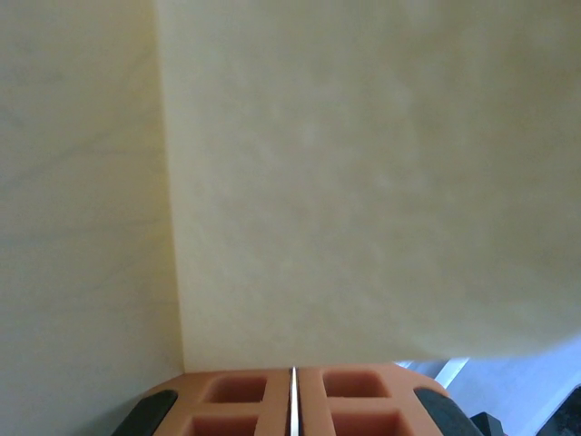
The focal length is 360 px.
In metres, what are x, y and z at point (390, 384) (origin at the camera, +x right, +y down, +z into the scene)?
(0.019, 0.030, 0.065)

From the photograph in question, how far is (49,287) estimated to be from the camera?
1.56 inches

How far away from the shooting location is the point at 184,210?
2.00 inches

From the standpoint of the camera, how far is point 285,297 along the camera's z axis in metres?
0.062

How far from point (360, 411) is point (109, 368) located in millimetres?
40

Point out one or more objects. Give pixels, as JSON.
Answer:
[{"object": "paper", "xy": [363, 181]}]

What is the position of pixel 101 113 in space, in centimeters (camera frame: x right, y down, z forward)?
(-1.8, -1.0, 3.4)

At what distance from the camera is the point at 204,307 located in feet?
0.202

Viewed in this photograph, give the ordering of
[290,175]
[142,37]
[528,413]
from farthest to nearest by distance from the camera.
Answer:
[528,413]
[290,175]
[142,37]

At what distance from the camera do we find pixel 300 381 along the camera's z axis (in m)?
0.067

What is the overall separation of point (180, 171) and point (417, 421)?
0.051 meters

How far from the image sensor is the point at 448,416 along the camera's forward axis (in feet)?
0.182

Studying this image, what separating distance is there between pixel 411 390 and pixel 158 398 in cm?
4.4

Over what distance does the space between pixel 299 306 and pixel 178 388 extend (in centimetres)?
2.7

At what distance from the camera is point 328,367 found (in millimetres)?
72

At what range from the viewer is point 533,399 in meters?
0.652

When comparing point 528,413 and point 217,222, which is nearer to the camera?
point 217,222

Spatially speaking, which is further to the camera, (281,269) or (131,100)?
(281,269)
